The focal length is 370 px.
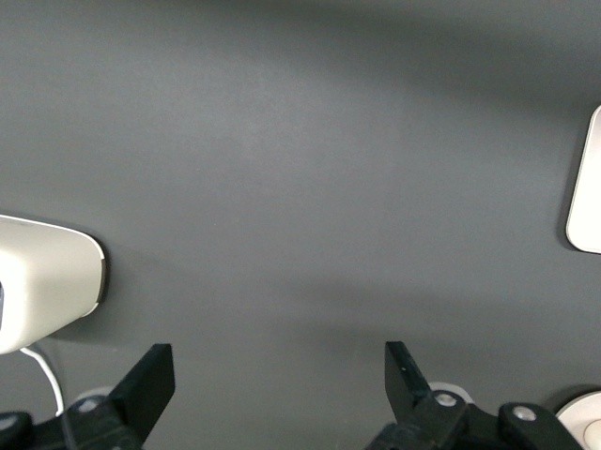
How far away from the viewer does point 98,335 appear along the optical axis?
57.9cm

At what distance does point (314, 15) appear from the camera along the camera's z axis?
0.514m

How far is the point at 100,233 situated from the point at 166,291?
0.135 meters

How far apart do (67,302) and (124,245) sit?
0.117 m

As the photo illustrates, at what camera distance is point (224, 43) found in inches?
20.54

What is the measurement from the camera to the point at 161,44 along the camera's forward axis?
0.524 meters

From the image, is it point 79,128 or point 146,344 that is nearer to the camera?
point 79,128

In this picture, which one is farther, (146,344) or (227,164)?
(146,344)

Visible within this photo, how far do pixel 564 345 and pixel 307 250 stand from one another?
42.7 cm

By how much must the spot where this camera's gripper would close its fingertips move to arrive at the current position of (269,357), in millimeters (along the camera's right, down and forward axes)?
(-44, 142, 411)

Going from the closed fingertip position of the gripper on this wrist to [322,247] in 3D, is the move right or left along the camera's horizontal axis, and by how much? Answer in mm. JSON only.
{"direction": "right", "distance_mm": 39}

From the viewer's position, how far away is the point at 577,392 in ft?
1.869

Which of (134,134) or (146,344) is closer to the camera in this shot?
(134,134)

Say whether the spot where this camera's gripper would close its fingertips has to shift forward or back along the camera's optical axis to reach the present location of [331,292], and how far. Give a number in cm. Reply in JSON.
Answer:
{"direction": "forward", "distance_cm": 39.6}

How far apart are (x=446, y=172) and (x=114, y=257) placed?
0.522 m

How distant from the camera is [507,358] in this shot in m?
0.566

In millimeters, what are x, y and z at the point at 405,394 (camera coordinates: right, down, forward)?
(34, 55, 120)

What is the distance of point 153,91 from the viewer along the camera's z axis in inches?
20.94

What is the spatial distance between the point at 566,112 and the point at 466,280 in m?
0.283

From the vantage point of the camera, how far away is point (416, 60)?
20.39 inches

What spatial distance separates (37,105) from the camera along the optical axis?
0.539 m

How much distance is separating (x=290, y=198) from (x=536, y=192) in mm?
365

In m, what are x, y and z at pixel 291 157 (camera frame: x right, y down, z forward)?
(-0.018, -0.105, 0.538)

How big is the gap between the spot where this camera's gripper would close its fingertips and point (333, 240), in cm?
39.4

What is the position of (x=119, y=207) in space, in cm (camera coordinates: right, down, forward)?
(-28.1, -3.3, 55.4)
